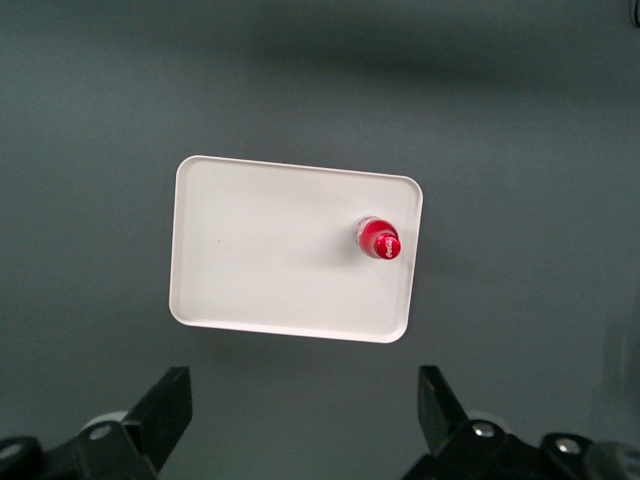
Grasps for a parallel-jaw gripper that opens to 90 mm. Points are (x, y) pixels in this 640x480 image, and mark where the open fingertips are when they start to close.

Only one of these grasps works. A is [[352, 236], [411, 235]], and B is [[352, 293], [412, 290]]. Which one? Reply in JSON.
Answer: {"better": "A", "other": "misses"}

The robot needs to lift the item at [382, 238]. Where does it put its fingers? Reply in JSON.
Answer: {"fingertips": [[354, 246], [409, 244]]}

